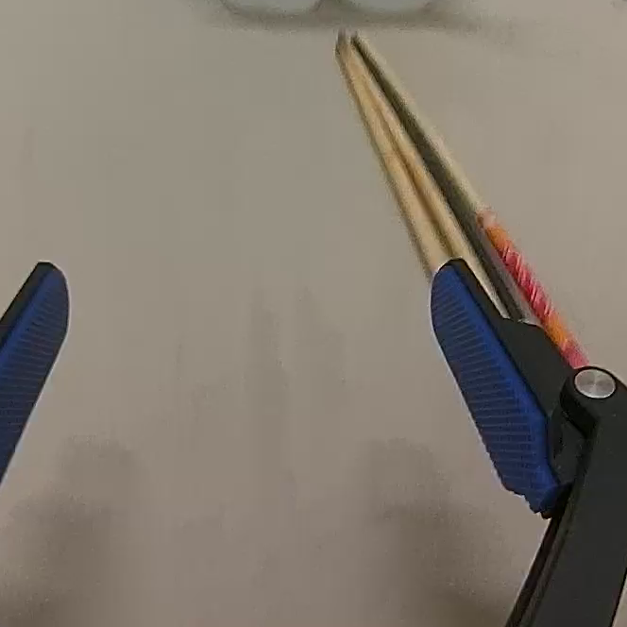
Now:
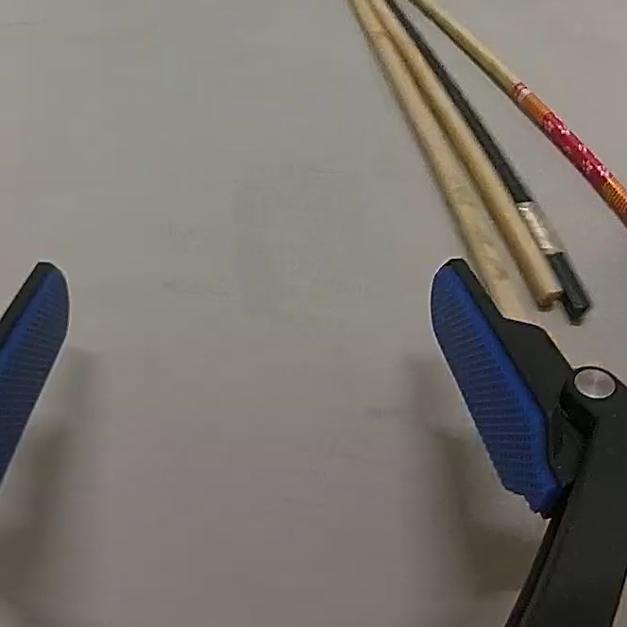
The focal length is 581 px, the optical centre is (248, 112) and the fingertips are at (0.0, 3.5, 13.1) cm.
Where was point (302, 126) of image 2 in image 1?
[316, 247]
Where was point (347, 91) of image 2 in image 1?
[358, 212]
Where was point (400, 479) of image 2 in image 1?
[394, 549]
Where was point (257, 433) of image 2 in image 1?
[265, 510]
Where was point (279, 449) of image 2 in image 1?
[285, 523]
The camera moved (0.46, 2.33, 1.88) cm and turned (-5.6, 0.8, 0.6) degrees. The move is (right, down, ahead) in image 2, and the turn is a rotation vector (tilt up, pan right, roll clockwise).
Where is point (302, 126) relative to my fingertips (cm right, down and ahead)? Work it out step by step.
In image 1: (316, 247)
Lens distortion: small
Corrected for the turn = (316, 247) rotated by (5.6, -0.8, -0.6) degrees = (308, 187)
Shift in y = 187 - 126 = 61 px
Pixels from centre = 187 - 112 = 75 px
Depth = (focal length * move down - pixels from centre * move ahead) / shift = (581 * 2.33 - 75 * 1.88) / 61 = (1353.73 - 141) / 61 = 1212.73 / 61 = 19.9 cm
Right of the camera = (x - centre x) * depth / focal length = (302 - 248) * 19.9 / 581 = 1.8 cm
Down from the camera = (y - centre y) * depth / focal length = (126 - 112) * 19.9 / 581 = 0.5 cm
Offset = (right, down, depth) - fingertips = (1.8, 0.5, 19.9) - (0.0, 3.5, 13.1) = (1.8, -3.0, 6.8) cm
Between the fingers? no
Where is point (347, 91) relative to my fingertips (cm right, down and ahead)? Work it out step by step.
In image 1: (358, 212)
Lens distortion: small
Corrected for the turn = (358, 212) rotated by (5.6, -0.8, -0.6) degrees = (349, 153)
Shift in y = 153 - 91 = 62 px
Pixels from centre = 153 - 112 = 41 px
Depth = (focal length * move down - pixels from centre * move ahead) / shift = (581 * 2.33 - 41 * 1.88) / 62 = (1353.73 - 77.08) / 62 = 1276.65 / 62 = 20.6 cm
Right of the camera = (x - centre x) * depth / focal length = (347 - 248) * 20.6 / 581 = 3.5 cm
Down from the camera = (y - centre y) * depth / focal length = (91 - 112) * 20.6 / 581 = -0.7 cm
Offset = (right, down, depth) - fingertips = (3.5, -0.7, 20.6) - (0.0, 3.5, 13.1) = (3.5, -4.2, 7.5) cm
Between the fingers? no
